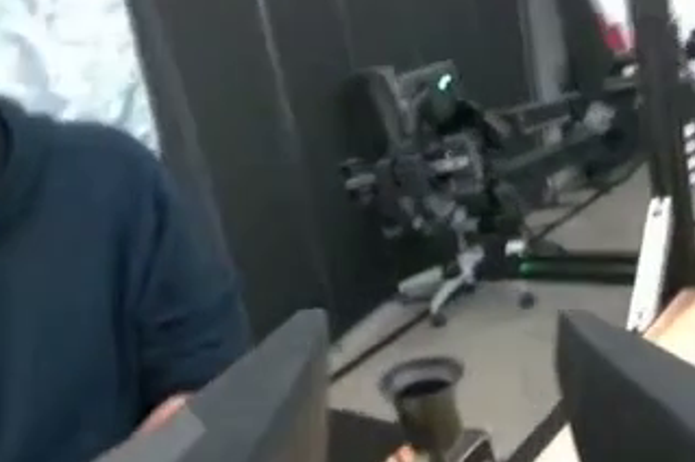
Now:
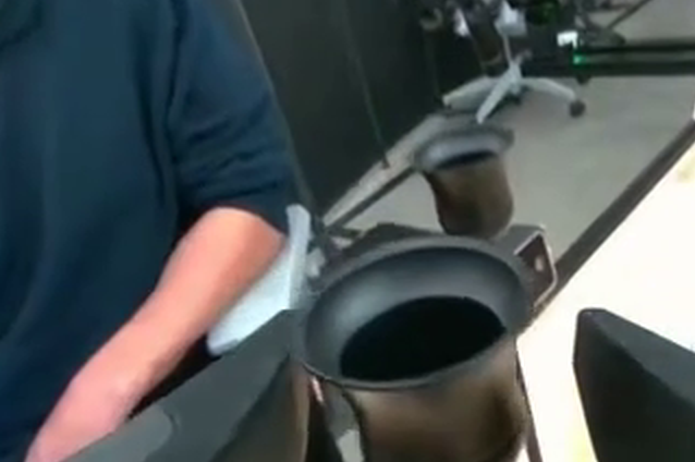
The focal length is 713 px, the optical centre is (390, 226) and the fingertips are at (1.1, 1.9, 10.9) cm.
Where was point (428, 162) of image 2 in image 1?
[393, 388]
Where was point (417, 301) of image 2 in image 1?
out of view
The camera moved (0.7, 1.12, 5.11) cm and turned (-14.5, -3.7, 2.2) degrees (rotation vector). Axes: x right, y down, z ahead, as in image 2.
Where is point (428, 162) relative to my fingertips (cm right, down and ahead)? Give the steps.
In image 1: (393, 388)
Lens distortion: small
Corrected for the turn = (393, 388) rotated by (14.5, 3.7, -2.2) degrees = (441, 204)
Shift in y = 204 - 162 = 42 px
Pixels from centre = 204 - 226 = -22 px
Depth = (focal length · move down - pixels from centre · move ahead) / shift = (713 · 1.12 - (-22) · 5.11) / 42 = (798.56 - (-112.42)) / 42 = 910.98 / 42 = 21.7 cm
Right of the camera = (x - centre x) · depth / focal length = (428 - 390) · 21.7 / 713 = 1.2 cm
Down from the camera = (y - centre y) · depth / focal length = (162 - 226) · 21.7 / 713 = -1.9 cm
From the fingertips = (right, down, depth) - fingertips = (1.2, -1.9, 21.7) - (1.1, 1.9, 10.9) = (0.1, -3.8, 10.8) cm
Between the fingers? no
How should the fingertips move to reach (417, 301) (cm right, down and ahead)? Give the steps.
In image 1: out of view, so can't triangulate
Estimated depth ≈ 10.2 cm
Right of the camera = (x - centre x) · depth / focal length = (417 - 390) · 10.2 / 713 = 0.4 cm
Down from the camera = (y - centre y) · depth / focal length = (301 - 226) · 10.2 / 713 = 1.1 cm
From the fingertips = (right, down, depth) - fingertips = (0.4, 1.1, 10.2) - (1.1, 1.9, 10.9) = (-0.7, -0.8, -0.7) cm
Between the fingers? yes
